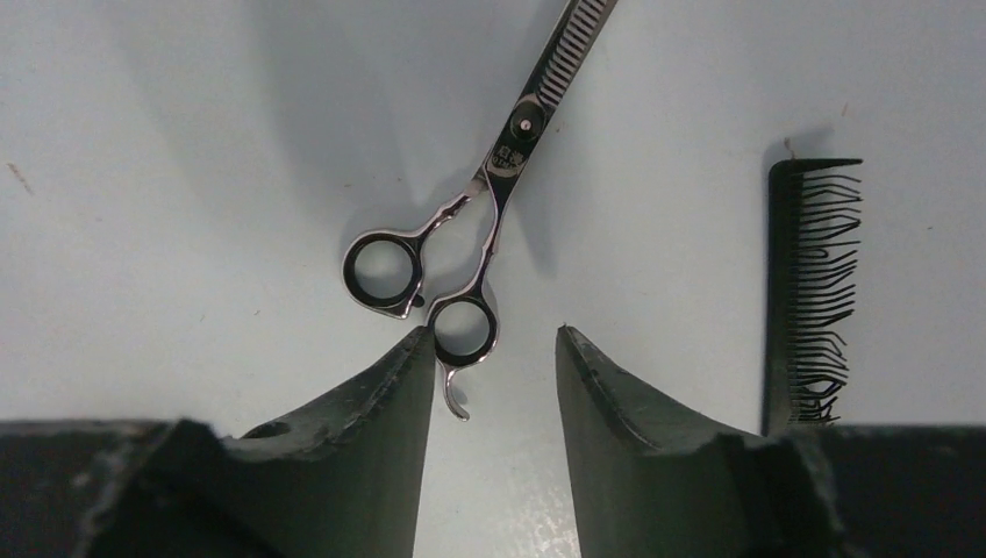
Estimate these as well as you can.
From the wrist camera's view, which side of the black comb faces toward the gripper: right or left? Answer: Left.
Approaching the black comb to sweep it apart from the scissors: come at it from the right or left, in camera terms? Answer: Left.
